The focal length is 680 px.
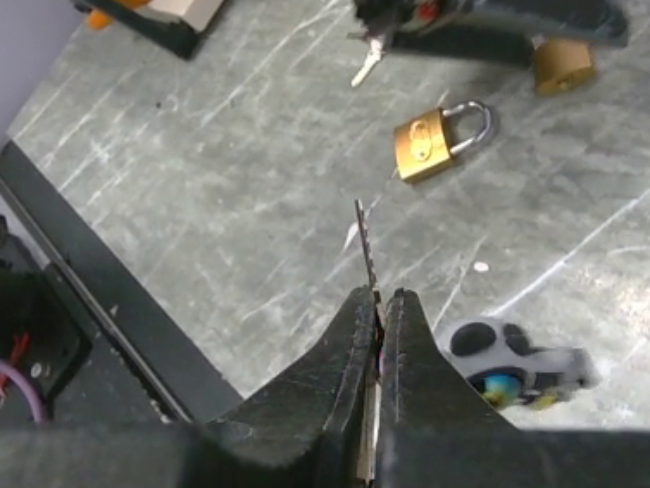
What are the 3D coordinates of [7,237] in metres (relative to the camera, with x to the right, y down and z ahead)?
(-0.277, -0.007, 0.633)

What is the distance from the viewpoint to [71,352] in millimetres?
505

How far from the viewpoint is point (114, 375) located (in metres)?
0.478

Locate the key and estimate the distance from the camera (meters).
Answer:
(362, 242), 0.349 meters

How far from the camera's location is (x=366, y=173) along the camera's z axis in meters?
0.403

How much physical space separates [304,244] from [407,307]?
28.6 cm

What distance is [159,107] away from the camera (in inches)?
22.79

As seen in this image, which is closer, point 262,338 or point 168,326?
point 262,338

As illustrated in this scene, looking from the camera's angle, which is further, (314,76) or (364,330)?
(314,76)

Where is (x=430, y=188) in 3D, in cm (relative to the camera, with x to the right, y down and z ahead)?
(5.8, -3.0, 36.8)

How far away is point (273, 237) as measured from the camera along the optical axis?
43.3 cm

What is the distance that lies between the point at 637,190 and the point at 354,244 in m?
0.158

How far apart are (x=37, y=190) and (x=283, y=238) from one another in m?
0.340

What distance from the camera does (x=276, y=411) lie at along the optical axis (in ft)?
0.273

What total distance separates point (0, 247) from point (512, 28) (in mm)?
522

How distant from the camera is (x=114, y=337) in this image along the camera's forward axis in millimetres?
500

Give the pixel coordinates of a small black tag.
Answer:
(516, 361)

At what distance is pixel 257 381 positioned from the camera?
396mm

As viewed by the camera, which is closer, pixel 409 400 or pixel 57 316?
pixel 409 400
